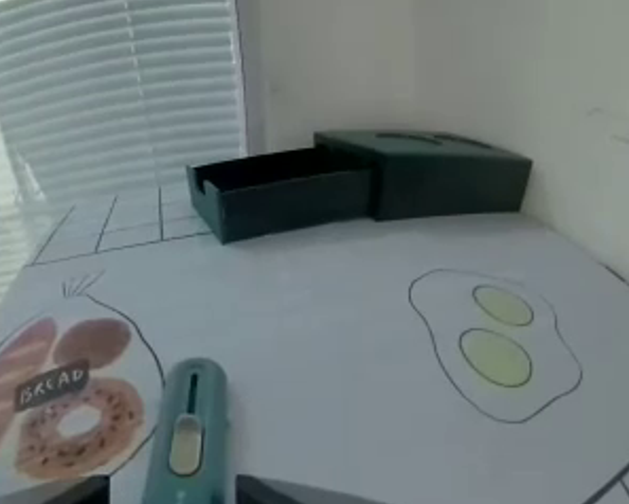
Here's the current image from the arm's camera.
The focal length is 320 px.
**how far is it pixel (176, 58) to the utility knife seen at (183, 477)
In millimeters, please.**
About 525 millimeters

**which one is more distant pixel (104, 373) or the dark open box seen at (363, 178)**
The dark open box seen at (363, 178)

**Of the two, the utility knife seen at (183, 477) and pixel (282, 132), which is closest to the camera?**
The utility knife seen at (183, 477)

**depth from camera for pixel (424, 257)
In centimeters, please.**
About 28 centimeters

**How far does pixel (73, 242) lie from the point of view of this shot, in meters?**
About 0.28 meters

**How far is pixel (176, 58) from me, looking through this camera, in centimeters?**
About 43 centimeters

